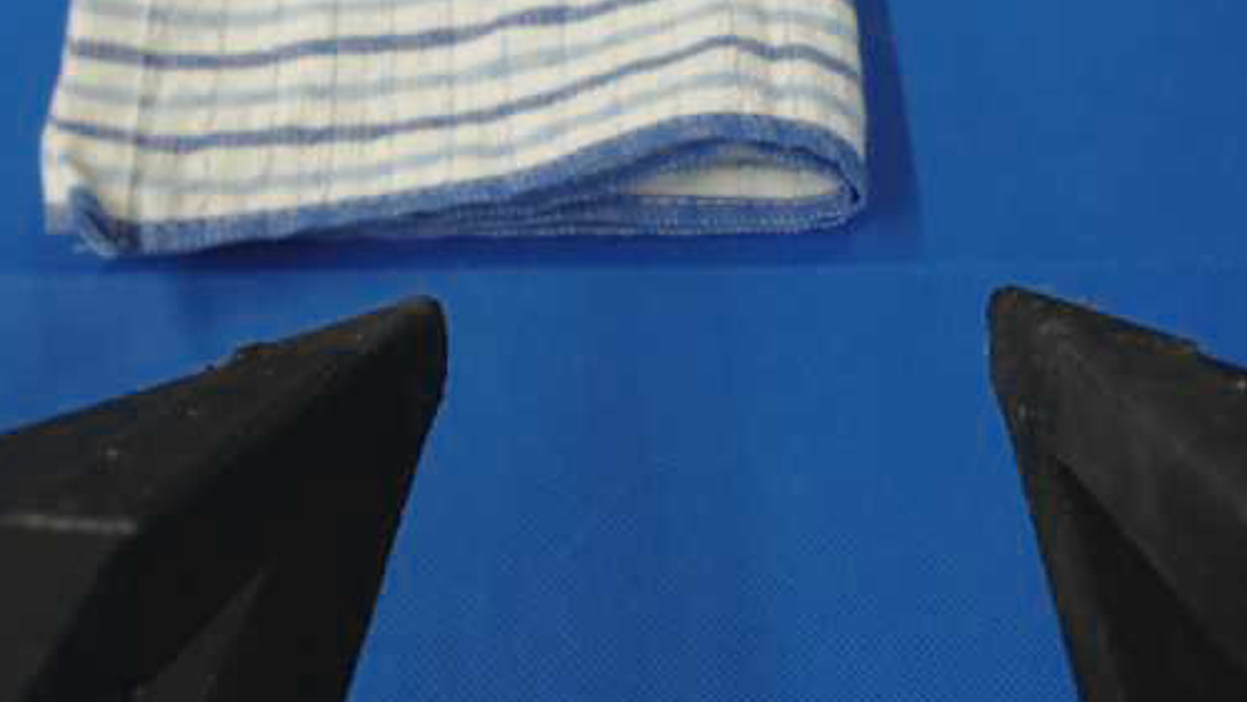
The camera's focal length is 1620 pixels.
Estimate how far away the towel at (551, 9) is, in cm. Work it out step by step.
Physical size ≈ 17.6 cm
Opposite edges: (65, 25), (855, 0)
Size in pixels = √((855 - 65)² + (25 - 0)²) = 790 px
Depth = focal length × physical size / size in pixels = 1620 × 17.6 / 790 = 36.1 cm
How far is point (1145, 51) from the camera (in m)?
0.382
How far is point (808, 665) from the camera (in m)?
0.291
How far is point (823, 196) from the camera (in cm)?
34.8
